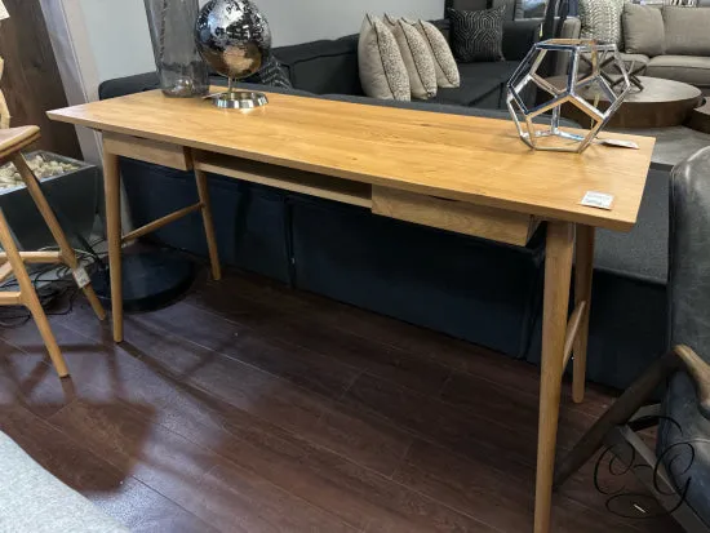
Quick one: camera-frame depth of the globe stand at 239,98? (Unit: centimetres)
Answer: About 229.0 centimetres.
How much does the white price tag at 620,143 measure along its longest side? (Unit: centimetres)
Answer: Approximately 9.9 centimetres.
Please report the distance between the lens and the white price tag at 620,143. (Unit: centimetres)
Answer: Close to 180.2 centimetres.
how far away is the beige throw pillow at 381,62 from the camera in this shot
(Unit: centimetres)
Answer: The depth is 381.2 centimetres.
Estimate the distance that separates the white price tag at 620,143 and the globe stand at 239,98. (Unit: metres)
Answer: About 1.173 metres apart.
